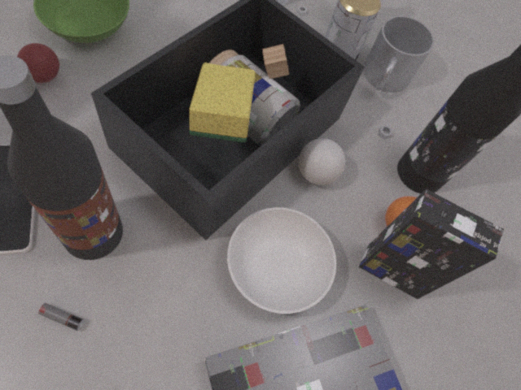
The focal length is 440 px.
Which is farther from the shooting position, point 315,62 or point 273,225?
point 315,62

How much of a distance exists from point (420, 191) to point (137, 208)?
415 mm

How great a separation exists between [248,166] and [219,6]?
16.54 inches

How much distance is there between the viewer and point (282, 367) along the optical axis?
1.634 feet

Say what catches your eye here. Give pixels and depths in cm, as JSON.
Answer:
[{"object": "bowl", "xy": [82, 18], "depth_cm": 72.6}, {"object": "sponge", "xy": [222, 102], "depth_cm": 51.2}]

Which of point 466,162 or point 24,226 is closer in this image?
point 24,226

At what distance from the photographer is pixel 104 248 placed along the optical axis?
0.537 meters

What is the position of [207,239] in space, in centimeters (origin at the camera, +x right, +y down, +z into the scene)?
(-7.2, 6.0, 58.6)

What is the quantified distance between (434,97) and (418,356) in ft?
1.439

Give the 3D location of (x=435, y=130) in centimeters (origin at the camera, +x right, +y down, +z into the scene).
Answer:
(22.9, -8.5, 57.3)

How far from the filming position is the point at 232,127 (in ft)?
1.675

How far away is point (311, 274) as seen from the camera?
574 mm

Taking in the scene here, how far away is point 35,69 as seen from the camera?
2.037 ft

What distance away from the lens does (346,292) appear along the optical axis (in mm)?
580

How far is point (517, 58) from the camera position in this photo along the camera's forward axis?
1.503ft

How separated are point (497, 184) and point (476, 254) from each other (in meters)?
0.303

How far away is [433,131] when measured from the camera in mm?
576

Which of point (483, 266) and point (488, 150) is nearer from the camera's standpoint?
point (483, 266)
